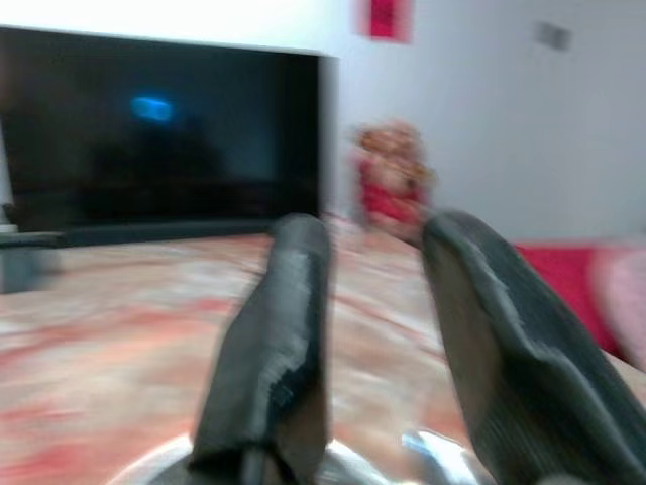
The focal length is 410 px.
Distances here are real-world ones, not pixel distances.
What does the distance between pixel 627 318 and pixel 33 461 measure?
101.3 cm

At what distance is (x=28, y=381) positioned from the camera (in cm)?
41.0

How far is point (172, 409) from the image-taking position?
36.5 centimetres

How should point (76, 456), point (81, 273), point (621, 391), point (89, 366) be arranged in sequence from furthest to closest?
point (81, 273), point (89, 366), point (76, 456), point (621, 391)

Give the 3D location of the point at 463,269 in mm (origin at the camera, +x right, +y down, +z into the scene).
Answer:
(25, 6, 71)

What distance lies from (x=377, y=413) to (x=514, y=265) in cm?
32.6

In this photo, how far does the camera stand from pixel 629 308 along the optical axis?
851mm

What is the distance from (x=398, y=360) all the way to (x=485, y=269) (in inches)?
16.07

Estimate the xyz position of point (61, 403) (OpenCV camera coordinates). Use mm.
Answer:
(-239, 154, 374)

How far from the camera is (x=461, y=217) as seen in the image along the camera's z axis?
0.084 m

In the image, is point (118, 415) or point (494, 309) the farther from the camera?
point (118, 415)

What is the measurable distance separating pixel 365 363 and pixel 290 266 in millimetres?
399

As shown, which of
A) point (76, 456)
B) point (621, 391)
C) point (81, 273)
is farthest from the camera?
point (81, 273)

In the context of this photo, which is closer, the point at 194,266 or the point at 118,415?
the point at 118,415

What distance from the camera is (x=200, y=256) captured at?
88.0 centimetres

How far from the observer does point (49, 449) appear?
0.319m

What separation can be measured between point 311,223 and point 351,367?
1.224ft

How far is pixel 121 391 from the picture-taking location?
39.2cm

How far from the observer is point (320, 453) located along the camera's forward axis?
2.94 inches

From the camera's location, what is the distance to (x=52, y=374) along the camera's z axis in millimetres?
422

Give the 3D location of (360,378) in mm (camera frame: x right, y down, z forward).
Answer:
(42, 145, 414)

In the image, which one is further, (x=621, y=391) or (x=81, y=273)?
(x=81, y=273)
